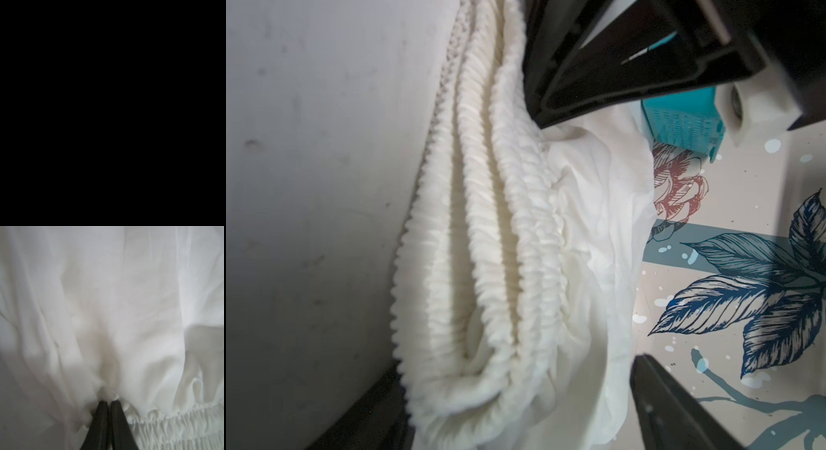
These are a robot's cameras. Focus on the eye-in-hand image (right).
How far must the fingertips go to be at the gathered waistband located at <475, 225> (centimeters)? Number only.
5.3
